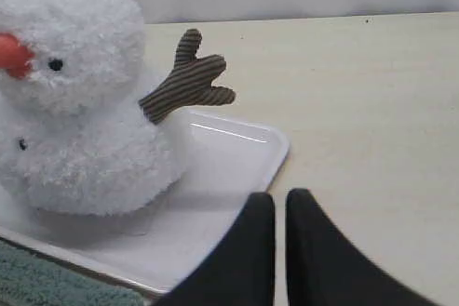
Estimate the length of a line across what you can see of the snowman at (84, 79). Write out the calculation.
Physical size ≈ 16.0 cm
Endpoints: (9, 193), (135, 3)
Size in pixels = √((135 − 9)² + (193 − 3)²) = 228 px
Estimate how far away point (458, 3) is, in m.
0.689
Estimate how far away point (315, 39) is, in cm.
62.9
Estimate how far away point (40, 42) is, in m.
0.258
